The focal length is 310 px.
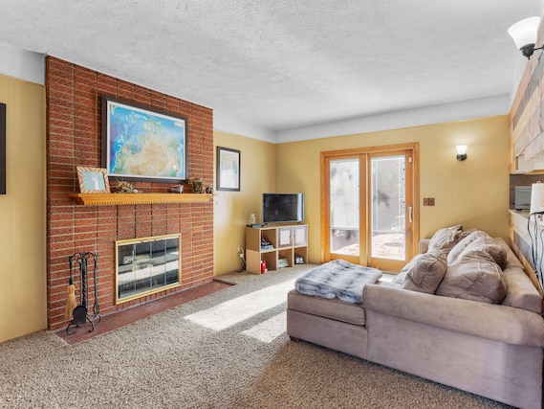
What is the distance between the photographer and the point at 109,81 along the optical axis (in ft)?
10.5

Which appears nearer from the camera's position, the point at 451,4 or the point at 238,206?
the point at 451,4

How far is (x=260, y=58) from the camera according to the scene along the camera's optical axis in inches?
114

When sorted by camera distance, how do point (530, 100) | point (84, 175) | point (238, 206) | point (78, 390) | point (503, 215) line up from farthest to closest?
point (238, 206), point (503, 215), point (84, 175), point (530, 100), point (78, 390)

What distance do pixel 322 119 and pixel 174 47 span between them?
120 inches

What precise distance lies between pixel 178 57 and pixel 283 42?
1.00m

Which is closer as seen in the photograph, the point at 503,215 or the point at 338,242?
the point at 503,215

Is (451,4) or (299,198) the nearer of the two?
(451,4)

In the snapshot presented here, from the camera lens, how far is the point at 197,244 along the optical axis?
4251 millimetres

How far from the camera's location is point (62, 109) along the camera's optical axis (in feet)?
9.34

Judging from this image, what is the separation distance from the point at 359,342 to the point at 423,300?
0.57 m

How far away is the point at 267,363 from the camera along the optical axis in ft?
7.63

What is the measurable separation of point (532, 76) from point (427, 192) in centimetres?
241

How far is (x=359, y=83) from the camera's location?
3593mm

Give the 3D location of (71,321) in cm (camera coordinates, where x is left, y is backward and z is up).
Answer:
(191, -289, -111)

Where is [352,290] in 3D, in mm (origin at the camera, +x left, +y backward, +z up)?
(-621, -2454, -670)

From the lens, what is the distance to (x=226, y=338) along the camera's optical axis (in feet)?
8.94

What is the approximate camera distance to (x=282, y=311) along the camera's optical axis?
3.36 meters

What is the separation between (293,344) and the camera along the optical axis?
8.59 feet

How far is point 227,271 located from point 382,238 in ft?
8.42

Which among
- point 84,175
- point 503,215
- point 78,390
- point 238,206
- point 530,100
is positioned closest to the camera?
point 78,390

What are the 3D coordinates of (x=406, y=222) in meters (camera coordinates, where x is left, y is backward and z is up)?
(-2.06, -4.86, -0.28)

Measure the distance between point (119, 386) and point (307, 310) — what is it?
1.44m
